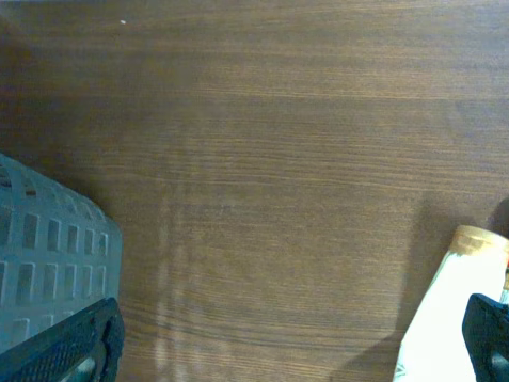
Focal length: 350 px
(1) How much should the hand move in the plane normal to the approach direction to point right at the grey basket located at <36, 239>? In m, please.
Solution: To center the grey basket located at <36, 239> on the tool axis, the gripper moves 0.187 metres to the left and 0.067 metres down.
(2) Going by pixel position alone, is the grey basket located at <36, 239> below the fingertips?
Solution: No.
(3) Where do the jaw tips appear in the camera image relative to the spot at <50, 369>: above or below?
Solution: In the camera image, the jaw tips are above the spot at <50, 369>.
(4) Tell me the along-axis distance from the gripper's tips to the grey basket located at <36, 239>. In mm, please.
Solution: The grey basket located at <36, 239> is 137 millimetres ahead.
